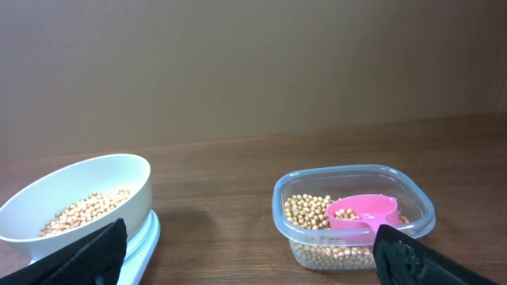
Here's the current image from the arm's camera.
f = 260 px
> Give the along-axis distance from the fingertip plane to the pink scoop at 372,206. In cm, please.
17.3
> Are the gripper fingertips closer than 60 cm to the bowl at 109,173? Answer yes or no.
yes
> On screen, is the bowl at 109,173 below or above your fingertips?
above
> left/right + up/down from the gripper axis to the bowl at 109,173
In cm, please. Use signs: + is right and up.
(-21.4, -13.2)
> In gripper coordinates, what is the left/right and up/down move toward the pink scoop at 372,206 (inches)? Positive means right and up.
(5.6, -4.9)
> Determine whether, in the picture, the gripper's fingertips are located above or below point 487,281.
above
